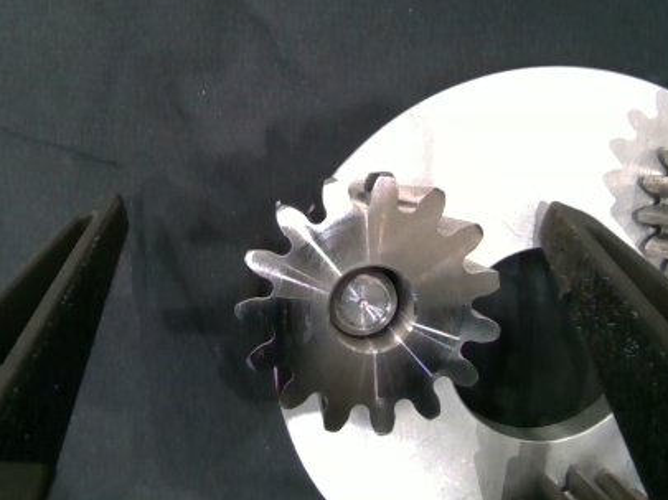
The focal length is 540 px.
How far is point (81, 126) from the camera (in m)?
0.13
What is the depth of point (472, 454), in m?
0.13
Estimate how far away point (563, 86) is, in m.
0.13
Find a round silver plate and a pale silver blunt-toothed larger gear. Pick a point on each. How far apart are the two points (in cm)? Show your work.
Round silver plate: at (505, 139), depth ≈ 12.9 cm
Pale silver blunt-toothed larger gear: at (368, 319), depth ≈ 10.4 cm
Offset in the image plane ≈ 5.4 cm
Depth offset = 12.9 - 10.4 = 2.5 cm
Straight-line distance = √(offset in the image plane² + depth offset²) = √(5.4² + 2.5²) = 6.0 cm
